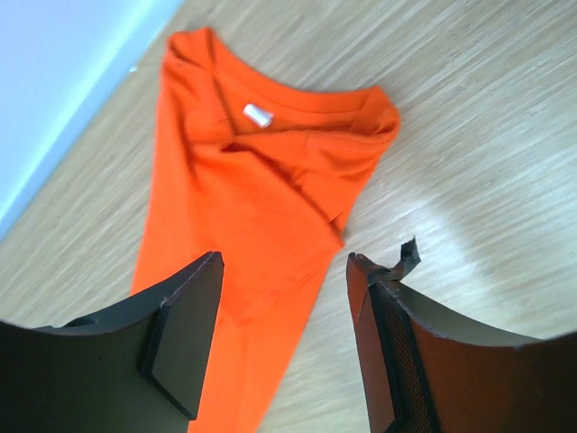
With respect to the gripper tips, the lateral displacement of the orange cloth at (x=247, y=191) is 3.9 centimetres left.
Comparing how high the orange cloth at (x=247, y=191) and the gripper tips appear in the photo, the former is higher.
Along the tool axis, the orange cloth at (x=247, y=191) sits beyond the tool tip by 15.4 centimetres.
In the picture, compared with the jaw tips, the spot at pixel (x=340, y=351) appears lower.
